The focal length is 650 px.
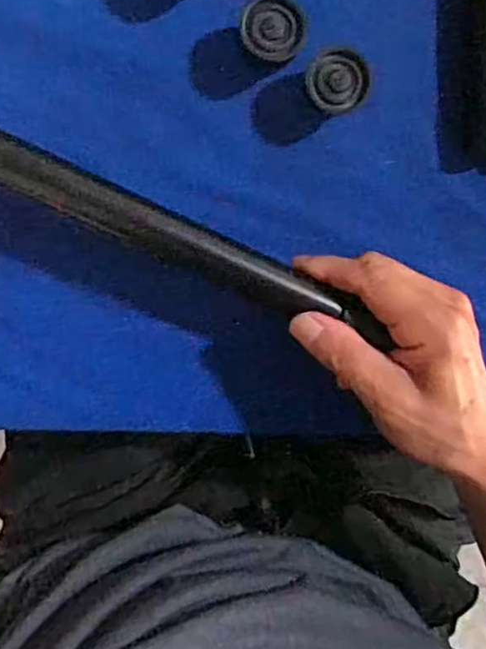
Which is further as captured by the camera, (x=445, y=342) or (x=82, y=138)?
(x=82, y=138)

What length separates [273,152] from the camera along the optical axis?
0.366 metres

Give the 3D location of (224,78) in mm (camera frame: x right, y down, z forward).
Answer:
(-10, -139, 355)

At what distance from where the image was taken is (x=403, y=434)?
328 millimetres

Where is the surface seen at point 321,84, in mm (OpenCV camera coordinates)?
(41, -127, 329)

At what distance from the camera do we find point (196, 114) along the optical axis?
1.190ft

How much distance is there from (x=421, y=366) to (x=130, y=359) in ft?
0.578

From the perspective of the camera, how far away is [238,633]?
1.210 feet

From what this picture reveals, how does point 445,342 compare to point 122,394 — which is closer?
point 445,342

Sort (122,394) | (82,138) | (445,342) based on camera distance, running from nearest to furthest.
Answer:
(445,342), (82,138), (122,394)

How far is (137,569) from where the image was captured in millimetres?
414

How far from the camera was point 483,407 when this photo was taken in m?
0.329

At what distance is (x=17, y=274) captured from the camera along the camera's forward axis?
1.280 ft

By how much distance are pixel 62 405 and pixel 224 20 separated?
0.242m

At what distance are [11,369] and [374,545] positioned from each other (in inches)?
11.01

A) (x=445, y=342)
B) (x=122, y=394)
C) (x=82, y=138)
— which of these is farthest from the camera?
(x=122, y=394)

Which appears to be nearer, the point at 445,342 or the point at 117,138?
the point at 445,342

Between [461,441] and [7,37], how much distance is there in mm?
322

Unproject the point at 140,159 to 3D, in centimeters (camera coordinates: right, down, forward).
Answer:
(-5.8, -9.6, 37.0)

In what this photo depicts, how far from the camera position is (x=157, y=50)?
13.94 inches

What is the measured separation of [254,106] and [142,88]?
0.065m

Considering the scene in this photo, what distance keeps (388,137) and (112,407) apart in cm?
22.9

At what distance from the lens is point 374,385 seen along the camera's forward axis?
0.323 m
